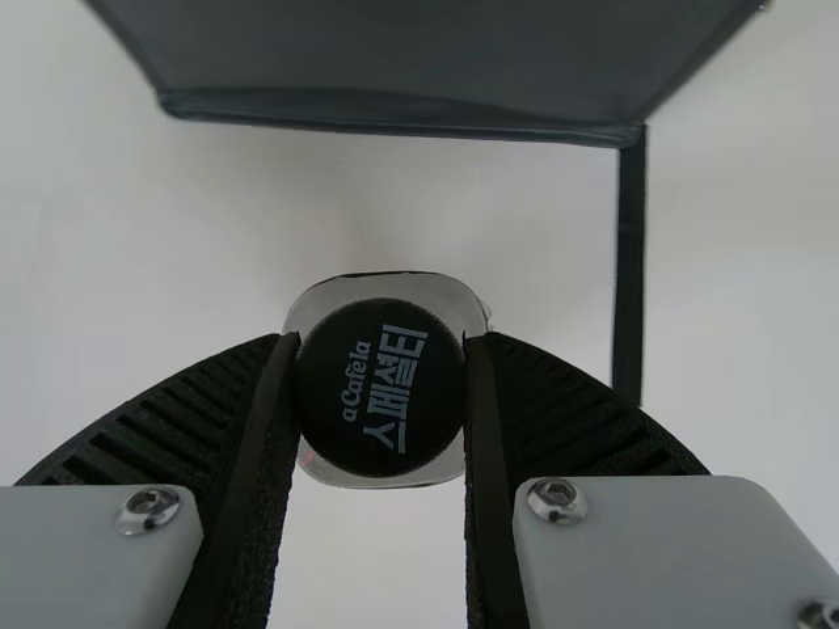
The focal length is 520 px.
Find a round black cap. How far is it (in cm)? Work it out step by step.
Pixel: (380, 385)
Opposite edges: (379, 299), (379, 476)
Apparent size = 476 - 299 = 177 px
Actual size ~ 3.6 cm
Depth = focal length * actual size / apparent size = 520 * 3.6 / 177 = 10.6 cm
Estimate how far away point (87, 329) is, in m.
0.296
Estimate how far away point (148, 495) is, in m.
0.065
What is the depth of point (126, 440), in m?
0.080
